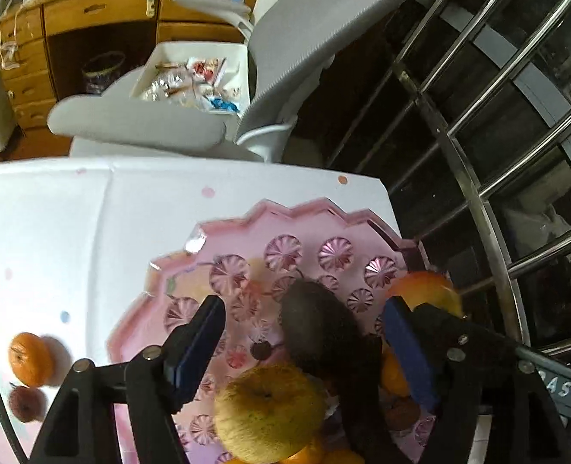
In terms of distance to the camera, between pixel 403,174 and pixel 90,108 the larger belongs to pixel 403,174.
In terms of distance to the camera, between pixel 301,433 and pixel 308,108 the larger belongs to pixel 308,108.
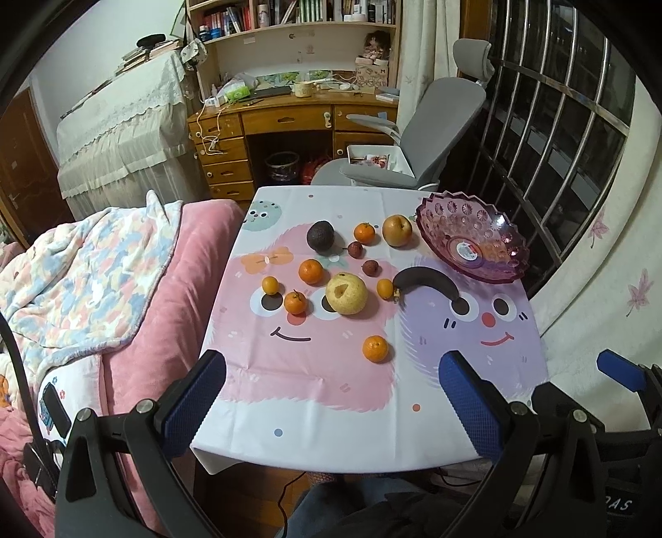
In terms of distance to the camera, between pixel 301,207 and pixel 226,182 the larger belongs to pixel 226,182.
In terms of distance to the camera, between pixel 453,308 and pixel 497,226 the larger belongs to pixel 497,226.
